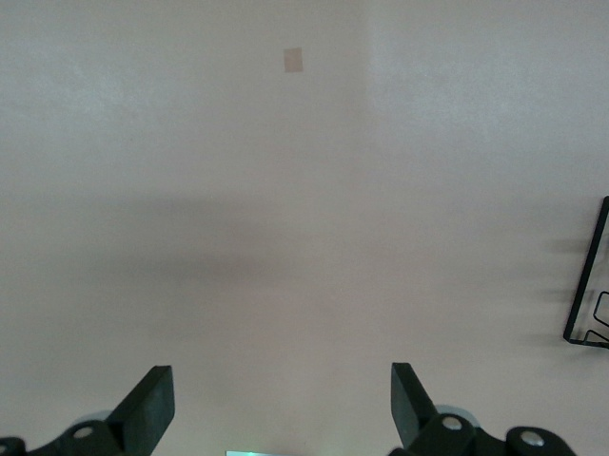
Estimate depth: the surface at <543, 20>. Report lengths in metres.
0.463 metres
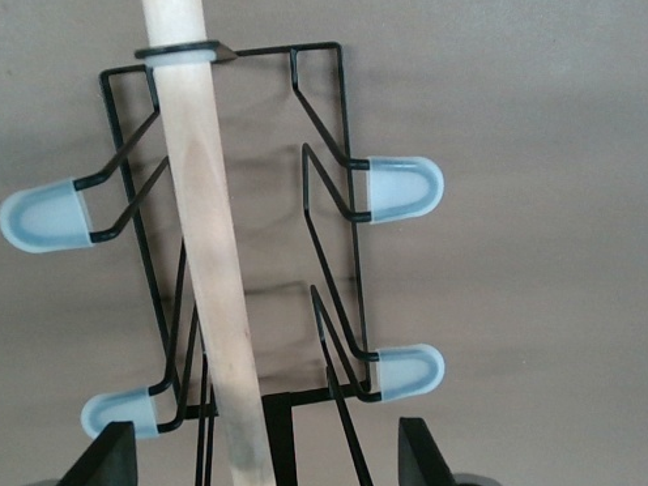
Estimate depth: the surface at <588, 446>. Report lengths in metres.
0.404 metres
